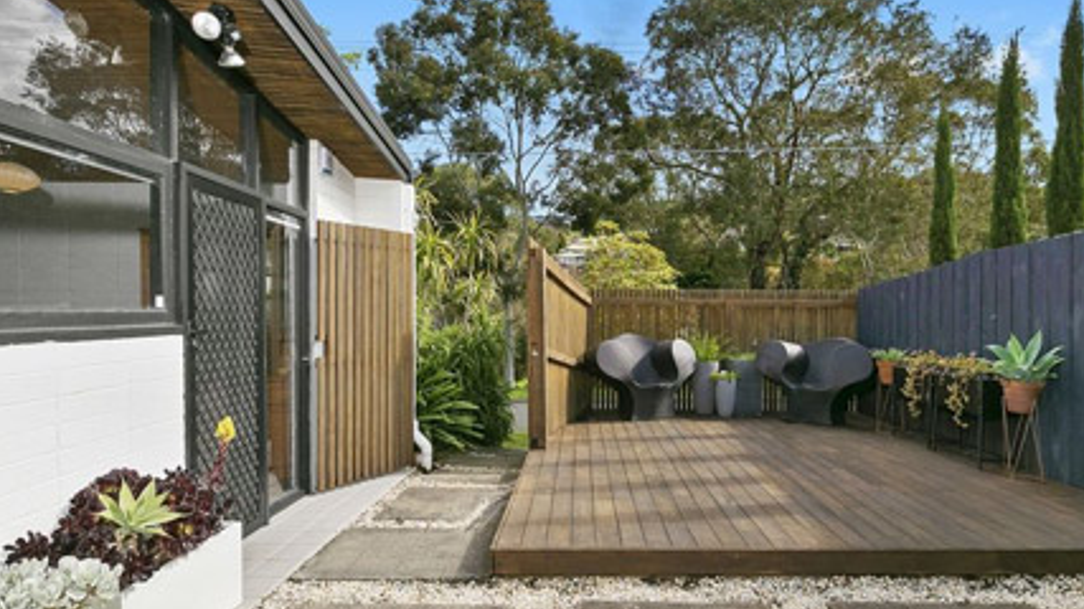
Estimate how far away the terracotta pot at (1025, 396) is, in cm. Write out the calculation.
Opposite edges: (1000, 384), (1044, 384)
True size ≈ 27.1 cm
Size in pixels = 1044 - 1000 = 44 px
Focal length ≈ 700 px
Depth = focal length · true size / size in pixels = 700 · 27.1 / 44 = 431.1 cm
